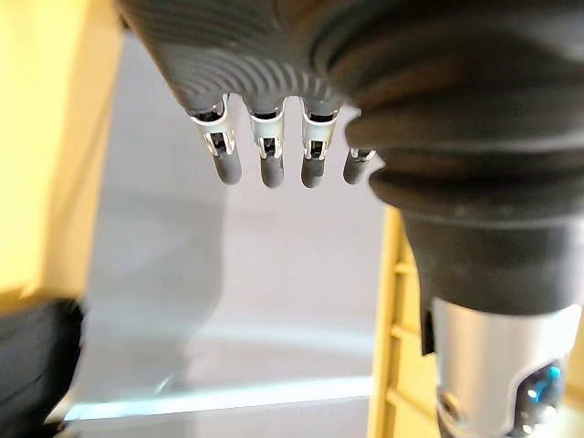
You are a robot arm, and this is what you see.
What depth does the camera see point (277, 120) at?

0.160 meters

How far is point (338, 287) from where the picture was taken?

0.996 meters

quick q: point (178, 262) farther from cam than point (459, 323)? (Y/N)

Y

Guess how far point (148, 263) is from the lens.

0.769 meters

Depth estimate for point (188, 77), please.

0.071 meters

